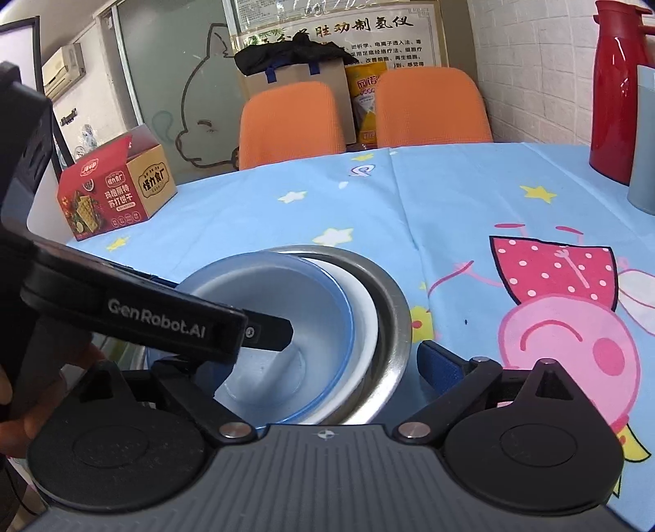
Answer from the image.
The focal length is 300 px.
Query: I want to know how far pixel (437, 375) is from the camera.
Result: 0.109 m
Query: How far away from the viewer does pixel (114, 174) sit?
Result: 0.402 m
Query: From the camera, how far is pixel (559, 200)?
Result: 0.266 m
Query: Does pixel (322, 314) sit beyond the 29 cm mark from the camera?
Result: no
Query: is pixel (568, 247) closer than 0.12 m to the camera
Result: no
